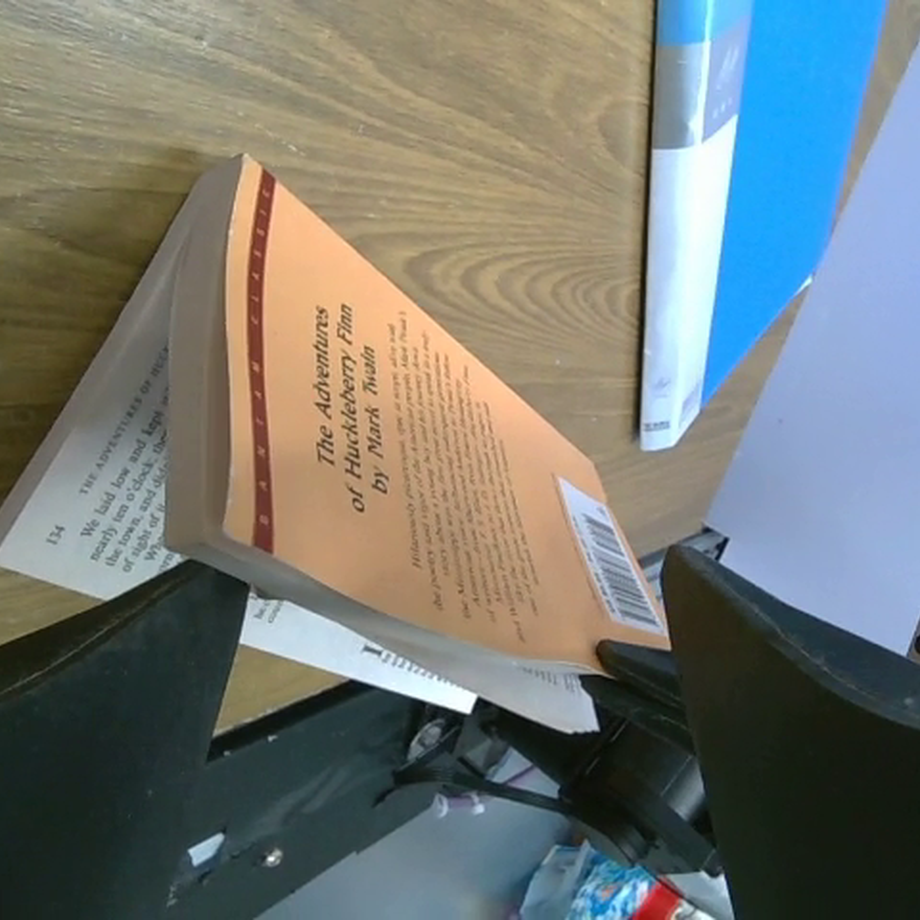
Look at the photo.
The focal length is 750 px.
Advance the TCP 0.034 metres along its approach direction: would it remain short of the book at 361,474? nope
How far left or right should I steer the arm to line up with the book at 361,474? left: 0.020 metres
